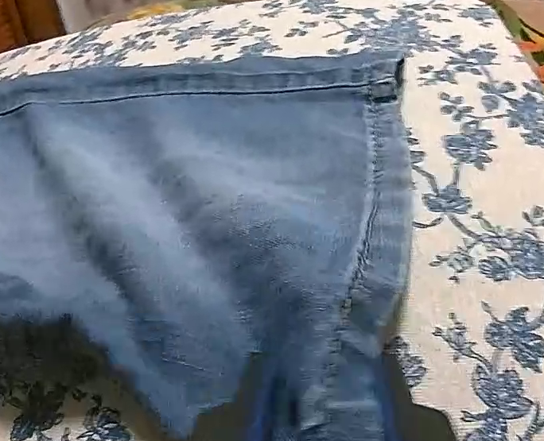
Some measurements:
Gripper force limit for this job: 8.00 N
[request] Estimate the distance between the camera and the surface at (542, 94). Tell me briefly.
[reply] Approximately 25.4 cm.
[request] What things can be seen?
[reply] A blue denim garment, a floral-patterned cloth under it, and dark gripper fingers at the bottom edge.
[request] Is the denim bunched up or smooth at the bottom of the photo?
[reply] Bunched up
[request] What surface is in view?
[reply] A surface covered with cream fabric that has a blue floral pattern.
[request] Range to the pants at (168, 212)? Tell me briefly.
[reply] Roughly 19.2 cm from the viewpoint.
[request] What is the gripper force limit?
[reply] 8.00 N
